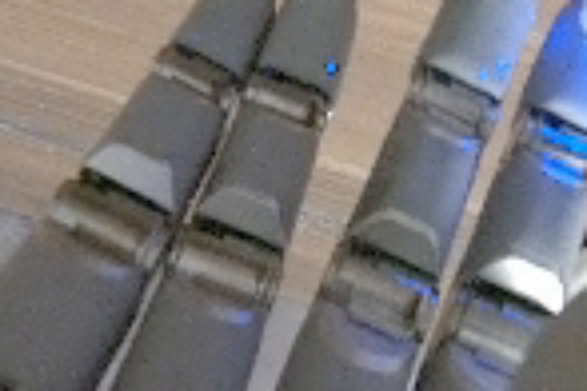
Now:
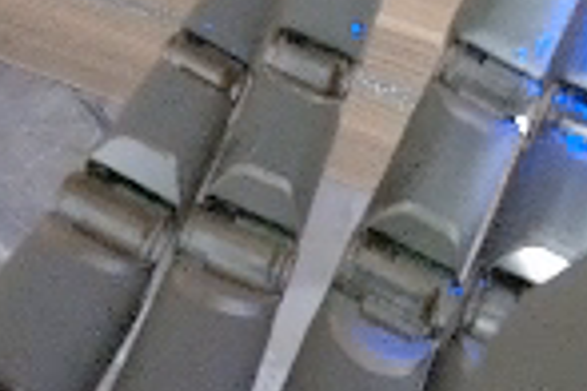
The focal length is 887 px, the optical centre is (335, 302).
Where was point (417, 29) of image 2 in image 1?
hidden
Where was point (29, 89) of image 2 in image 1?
out of view
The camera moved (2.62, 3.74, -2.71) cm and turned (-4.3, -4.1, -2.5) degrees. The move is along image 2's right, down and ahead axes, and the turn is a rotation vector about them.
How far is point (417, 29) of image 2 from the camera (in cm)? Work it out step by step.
Same point in image 1: hidden, so can't triangulate
Estimated depth ≈ 33.5 cm
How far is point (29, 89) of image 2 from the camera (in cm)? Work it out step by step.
Same point in image 1: out of view, so can't triangulate
Estimated depth ≈ 70.5 cm
